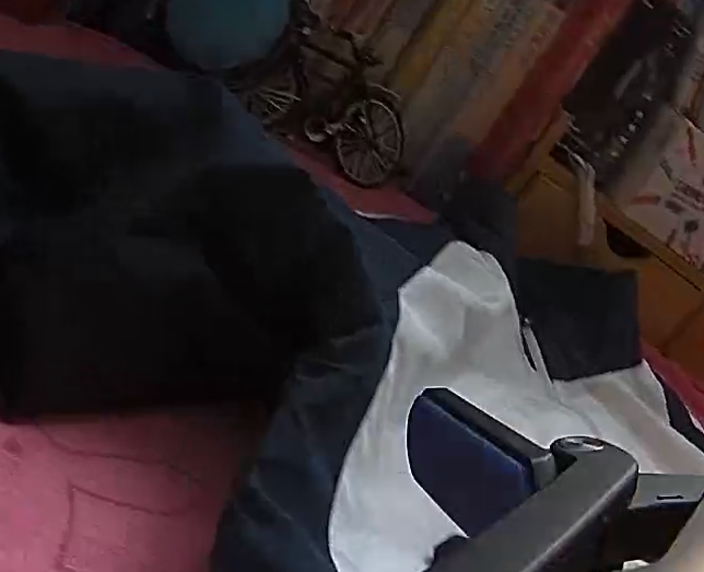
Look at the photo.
Q: How far is the surface at 532,535 from me, looking through this camera?
A: 3.1 inches
Q: Guess how far the surface at 203,207 is from the lens.
A: 9.3 inches
Q: From where this photo was taken, how far away is the surface at 213,49?
A: 18.7 inches
